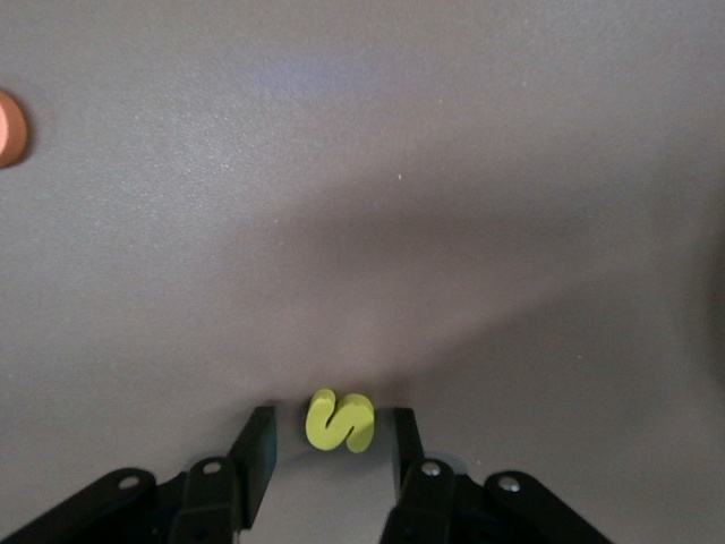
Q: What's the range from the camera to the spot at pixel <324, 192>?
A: 14.7cm
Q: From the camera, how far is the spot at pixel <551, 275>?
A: 15.4cm
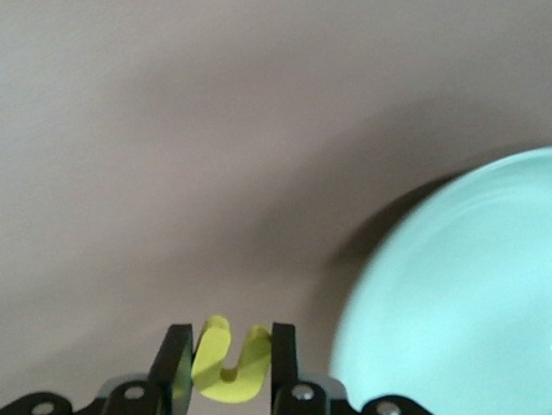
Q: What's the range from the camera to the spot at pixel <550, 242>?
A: 25.7cm
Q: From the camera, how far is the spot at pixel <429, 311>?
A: 25.2cm
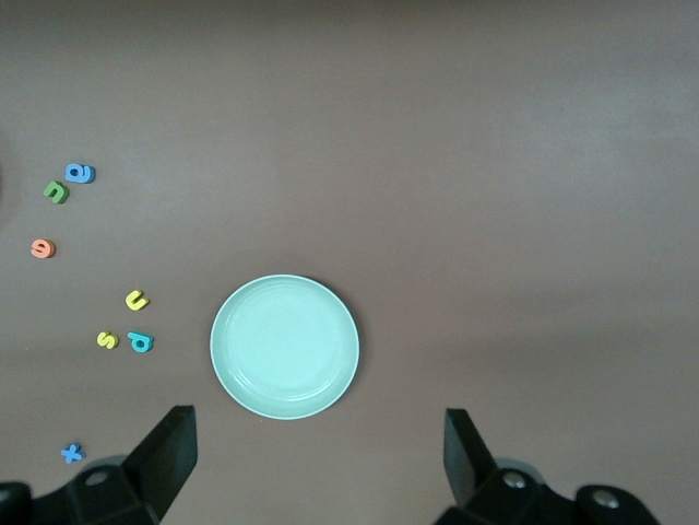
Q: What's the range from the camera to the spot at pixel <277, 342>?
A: 57.9cm
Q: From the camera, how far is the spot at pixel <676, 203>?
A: 55.1cm
